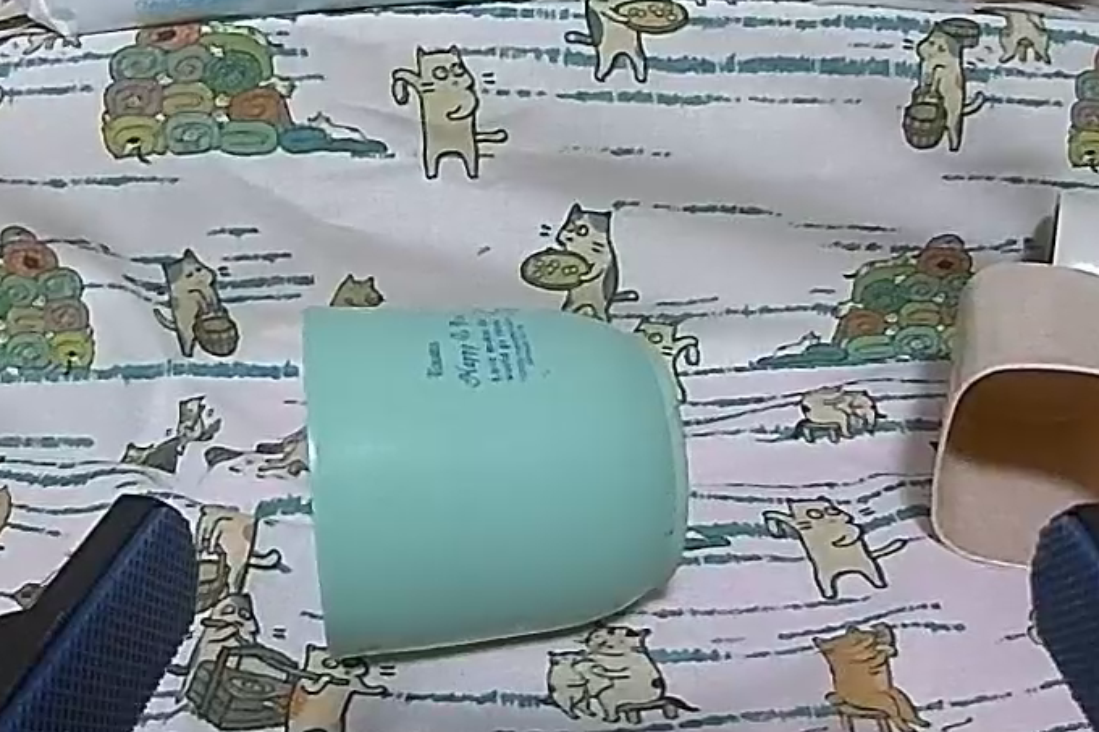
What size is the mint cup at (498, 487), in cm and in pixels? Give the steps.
Actual size ~ 8.2 cm
Opposite edges: (487, 308), (508, 637)
Size in pixels = sqrt((508 - 487)**2 + (637 - 308)**2) = 330 px
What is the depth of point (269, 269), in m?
0.379
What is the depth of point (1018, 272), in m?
0.341
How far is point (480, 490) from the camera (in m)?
0.215
